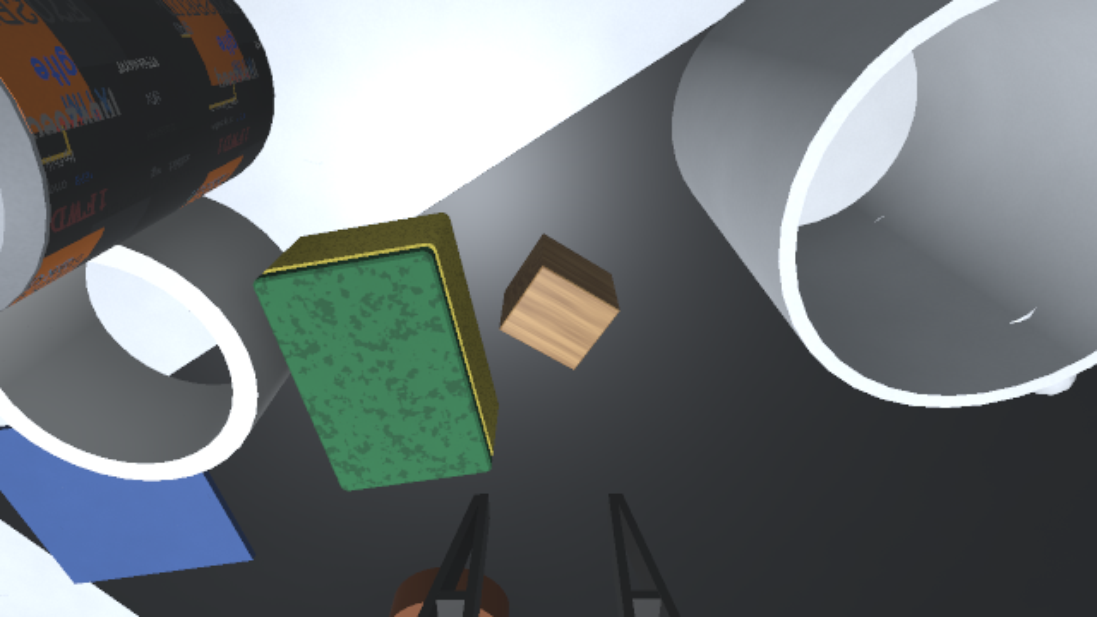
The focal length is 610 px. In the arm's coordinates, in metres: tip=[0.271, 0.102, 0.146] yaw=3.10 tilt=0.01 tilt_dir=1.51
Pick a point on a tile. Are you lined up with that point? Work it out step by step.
Tile: at (117, 516)
Where the gripper would land: (548, 330)
Offset right in the image ≈ -0.200 m
Offset up in the image ≈ -0.113 m
Image right, in the arm's axes = (cos(yaw), sin(yaw)) = (cos(3.10), sin(3.10)) = (-0.999, 0.042)
Image up, in the arm's axes = (-sin(yaw), cos(yaw)) = (-0.042, -0.999)
Move = offset right × image right + offset up × image up = -0.200 × (-0.999, 0.042) + (-0.113) × (-0.042, -0.999) = (0.205, 0.104) m
Target = tip + move = (0.271, 0.102) + (0.205, 0.104) = (0.476, 0.206) m
Length of the move = √(0.205² + 0.104²) = 0.230 m
Lined up (within 0.02 m)? 0.230 ≥ 0.02, so no
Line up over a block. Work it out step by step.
Block: at (559, 302)
Where the gripper would land: (548, 330)
Offset right in the image ≈ 0.004 m
Offset up in the image ≈ 0.011 m
Image right, in the arm's axes = (cos(yaw), sin(yaw)) = (cos(3.10), sin(3.10)) = (-0.999, 0.042)
Image up, in the arm's axes = (-sin(yaw), cos(yaw)) = (-0.042, -0.999)
Move = offset right × image right + offset up × image up = 0.004 × (-0.999, 0.042) + 0.011 × (-0.042, -0.999) = (-0.004, -0.011) m
Target = tip + move = (0.271, 0.102) + (-0.004, -0.011) = (0.267, 0.091) m
Length of the move = √((-0.004)² + (-0.011)²) = 0.012 m
Already lined up (within 0.02 m)? 0.012 < 0.02, so yes
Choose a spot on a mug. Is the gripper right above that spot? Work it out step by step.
Mug: at (909, 185)
Where the gripper would land: (548, 330)
Offset right in the image ≈ 0.116 m
Offset up in the image ≈ 0.047 m
Image right, in the arm's axes = (cos(yaw), sin(yaw)) = (cos(3.10), sin(3.10)) = (-0.999, 0.042)
Image up, in the arm's axes = (-sin(yaw), cos(yaw)) = (-0.042, -0.999)
Move = offset right × image right + offset up × image up = 0.116 × (-0.999, 0.042) + 0.047 × (-0.042, -0.999) = (-0.118, -0.042) m
Target = tip + move = (0.271, 0.102) + (-0.118, -0.042) = (0.153, 0.060) m
Length of the move = √((-0.118)² + (-0.042)²) = 0.125 m
Lined up (within 0.02 m)? 0.125 ≥ 0.02, so no
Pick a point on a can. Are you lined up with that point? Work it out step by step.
Can: at (117, 122)
Where the gripper would land: (548, 330)
Offset right in the image ≈ -0.088 m
Offset up in the image ≈ 0.078 m
Image right, in the arm's axes = (cos(yaw), sin(yaw)) = (cos(3.10), sin(3.10)) = (-0.999, 0.042)
Image up, in the arm's axes = (-sin(yaw), cos(yaw)) = (-0.042, -0.999)
Move = offset right × image right + offset up × image up = -0.088 × (-0.999, 0.042) + 0.078 × (-0.042, -0.999) = (0.085, -0.082) m
Target = tip + move = (0.271, 0.102) + (0.085, -0.082) = (0.356, 0.020) m
Length of the move = √(0.085² + (-0.082)²) = 0.118 m
Lined up (within 0.02 m)? 0.118 ≥ 0.02, so no
